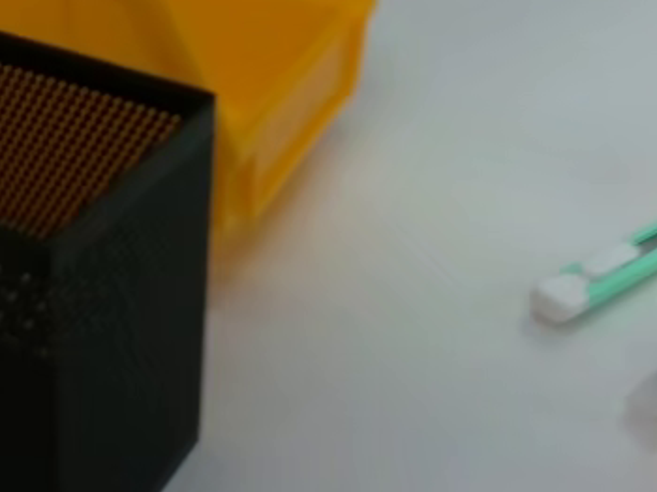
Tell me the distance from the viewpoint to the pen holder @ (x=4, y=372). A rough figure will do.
23 centimetres
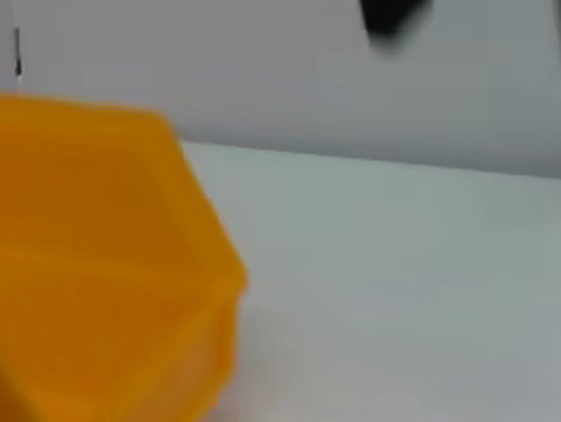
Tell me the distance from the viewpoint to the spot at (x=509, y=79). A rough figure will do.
76 centimetres
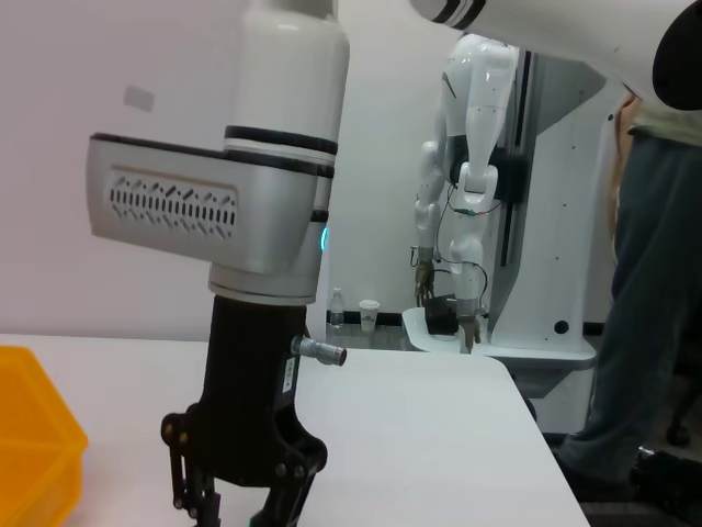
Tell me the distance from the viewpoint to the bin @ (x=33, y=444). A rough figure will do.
42 centimetres
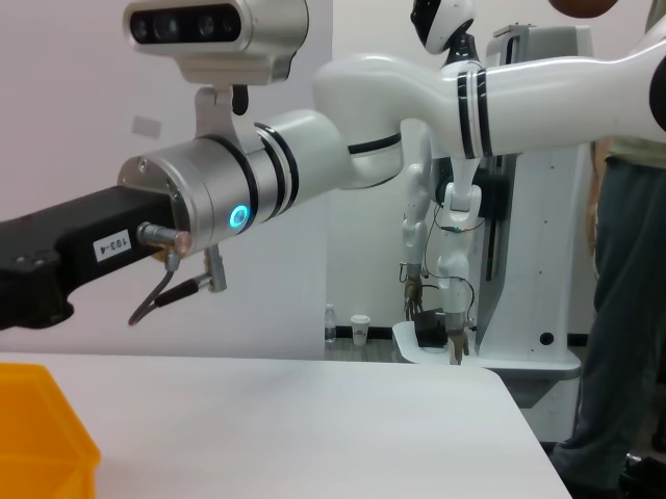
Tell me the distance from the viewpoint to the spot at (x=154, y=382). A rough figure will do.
66 centimetres
